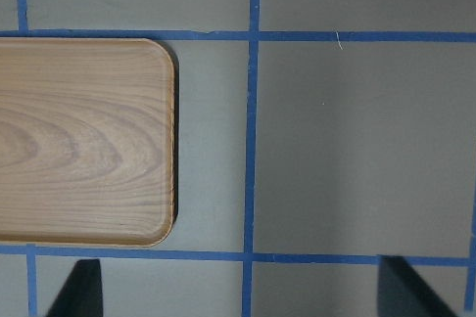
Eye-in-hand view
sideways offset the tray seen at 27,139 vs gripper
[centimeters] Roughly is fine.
Estimate: 20 centimeters to the left.
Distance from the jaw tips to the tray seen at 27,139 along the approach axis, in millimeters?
Approx. 332 millimeters.
